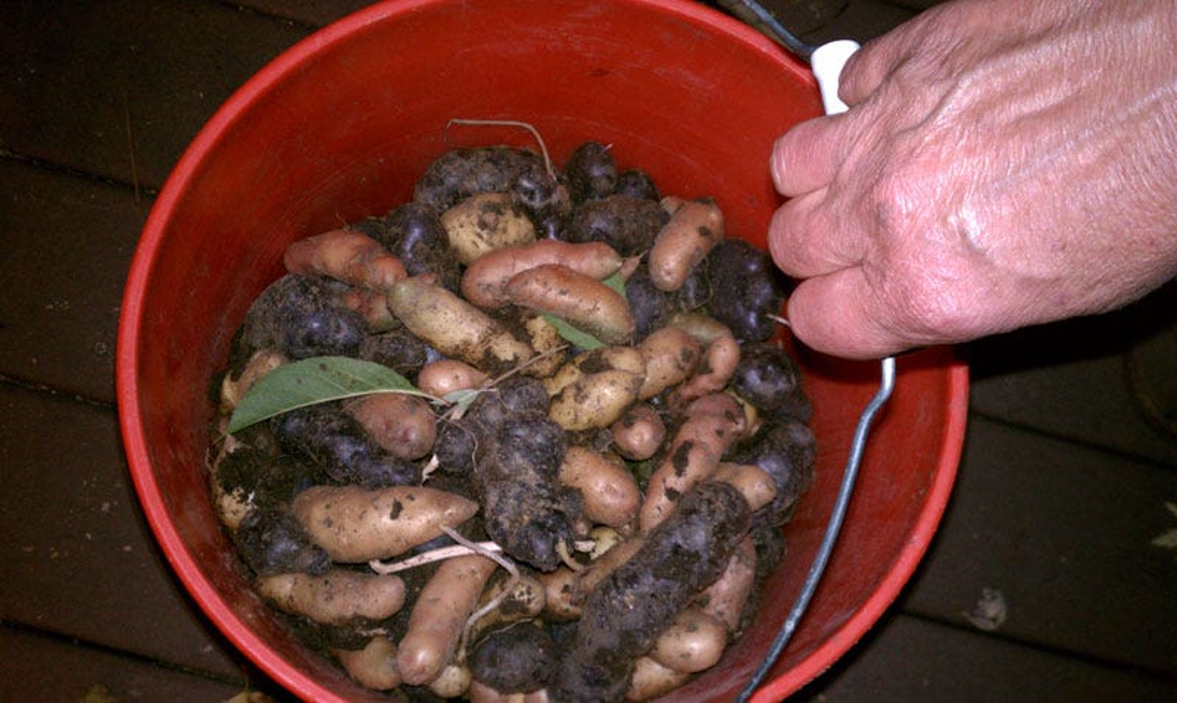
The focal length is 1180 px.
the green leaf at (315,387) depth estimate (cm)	44.3
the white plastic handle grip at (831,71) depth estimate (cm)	40.0
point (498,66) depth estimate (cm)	48.2
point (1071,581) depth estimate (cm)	58.4
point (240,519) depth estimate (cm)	44.5
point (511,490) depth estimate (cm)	42.8
